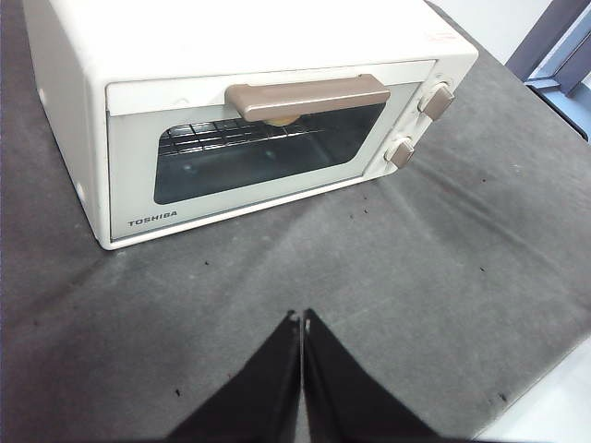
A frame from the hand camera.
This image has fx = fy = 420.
Right now, the handle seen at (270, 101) is 19 centimeters from the gripper tips.
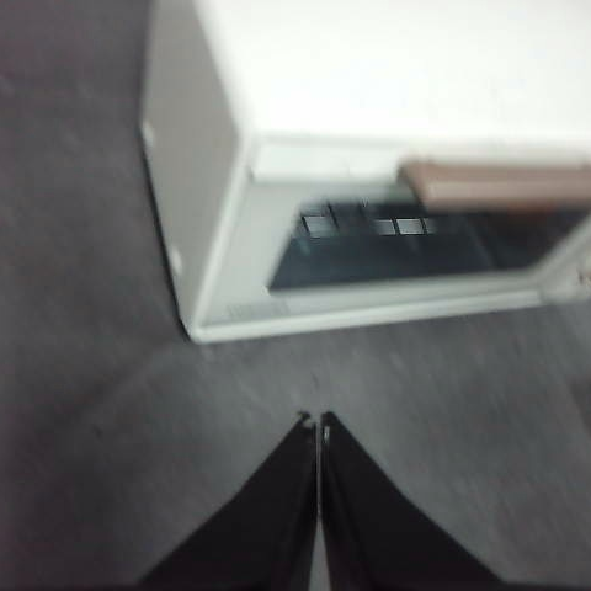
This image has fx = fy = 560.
Right now, the handle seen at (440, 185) is 17 centimeters from the gripper tips.
